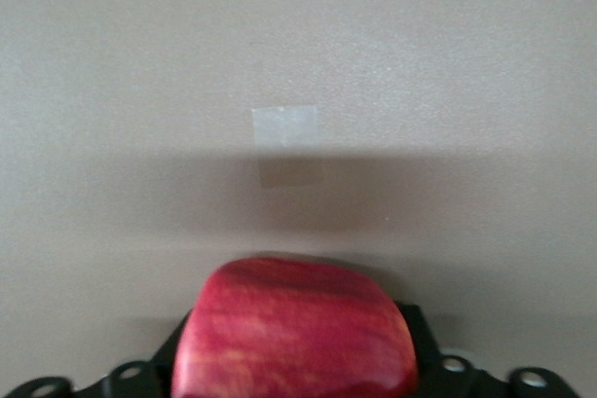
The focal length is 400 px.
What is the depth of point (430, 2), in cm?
14.0
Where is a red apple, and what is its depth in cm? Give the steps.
Position in the image: (284, 335)
Endpoints: (182, 335), (409, 335)
Apparent size = 409 - 182 = 227 px
Actual size ≈ 6.1 cm
Distance from the camera = focal length · actual size / apparent size = 400 · 6.1 / 227 = 10.7 cm
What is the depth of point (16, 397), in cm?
9.8
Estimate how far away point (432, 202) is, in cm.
14.6
